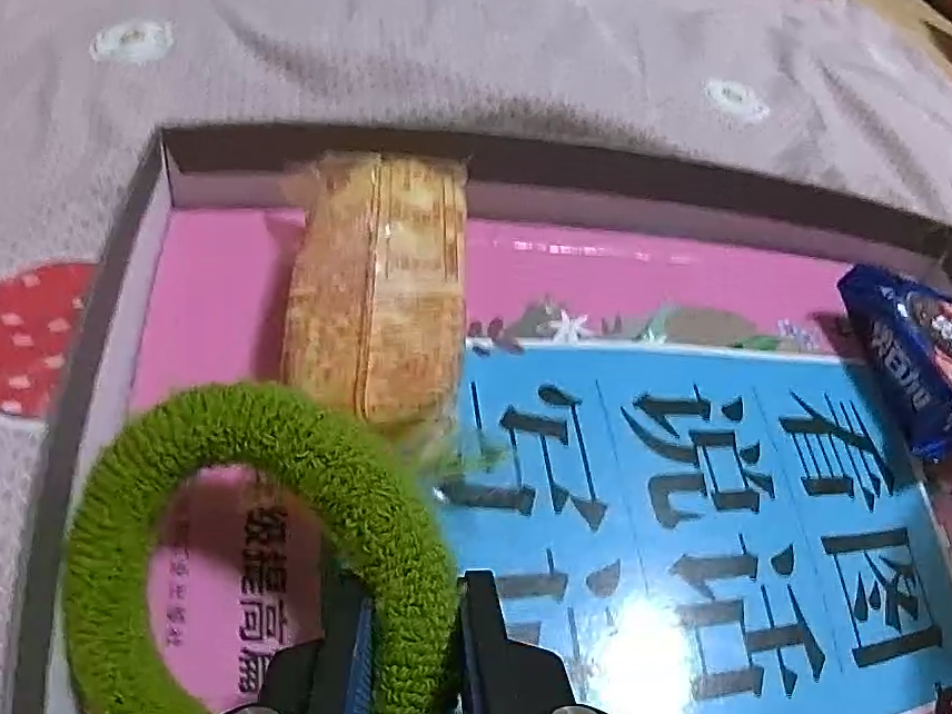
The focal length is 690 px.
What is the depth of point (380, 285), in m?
0.148
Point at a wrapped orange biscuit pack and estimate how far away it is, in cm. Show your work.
Location: (376, 308)
Edges: (287, 291), (464, 308)
Size in the image = √((464 - 287)² + (308 - 291)²) = 178 px
Physical size ≈ 3.9 cm
Distance = focal length × physical size / size in the image = 690 × 3.9 / 178 = 15.1 cm
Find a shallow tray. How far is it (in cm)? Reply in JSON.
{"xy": [945, 241], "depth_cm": 21.8}
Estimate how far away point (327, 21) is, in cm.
26.0
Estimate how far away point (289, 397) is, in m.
0.119
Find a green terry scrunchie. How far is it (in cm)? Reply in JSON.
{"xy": [120, 531], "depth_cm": 11.2}
